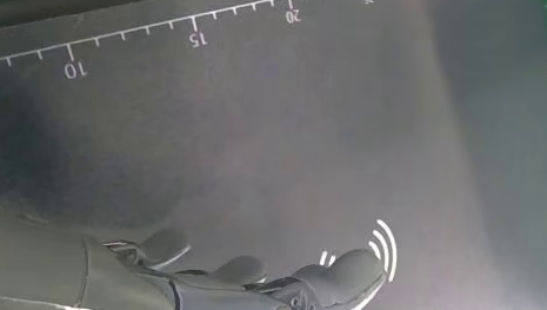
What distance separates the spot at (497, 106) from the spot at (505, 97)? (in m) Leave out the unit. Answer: 0.011
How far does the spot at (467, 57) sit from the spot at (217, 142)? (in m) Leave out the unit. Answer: 0.180
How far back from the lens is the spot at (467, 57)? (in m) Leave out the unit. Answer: 0.306
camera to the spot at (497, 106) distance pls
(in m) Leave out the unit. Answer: 0.328
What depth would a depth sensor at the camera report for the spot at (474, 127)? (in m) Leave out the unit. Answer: 0.313
